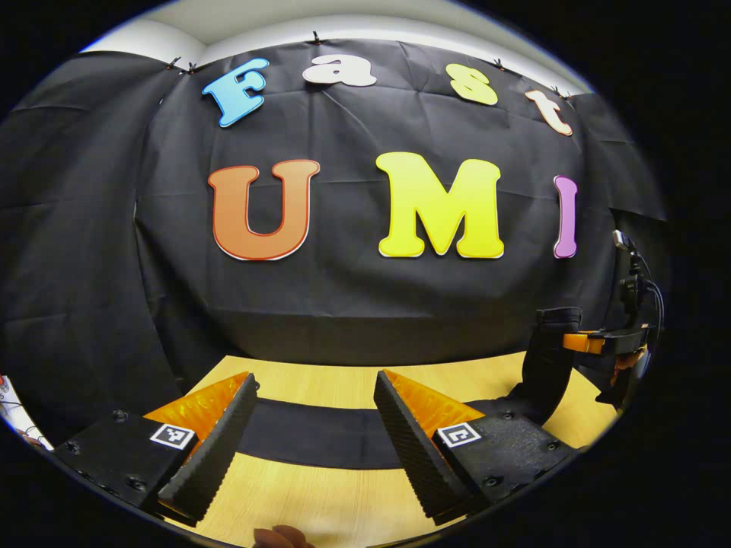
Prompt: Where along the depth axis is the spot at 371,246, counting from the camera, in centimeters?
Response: 56 cm

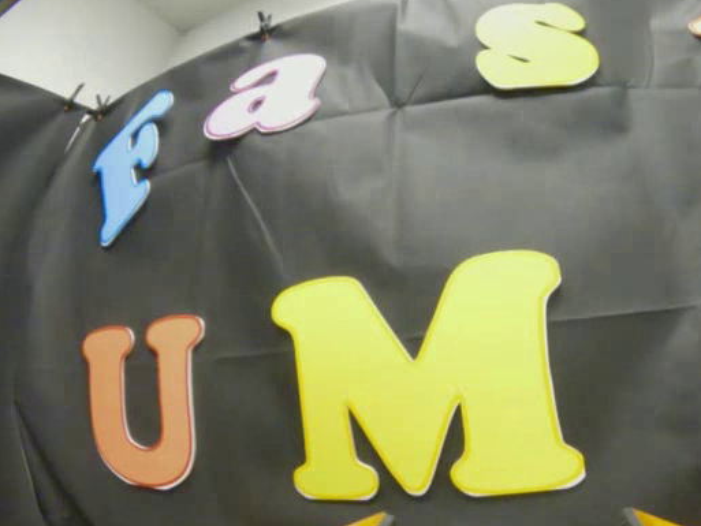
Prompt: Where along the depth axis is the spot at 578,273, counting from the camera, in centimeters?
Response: 47 cm

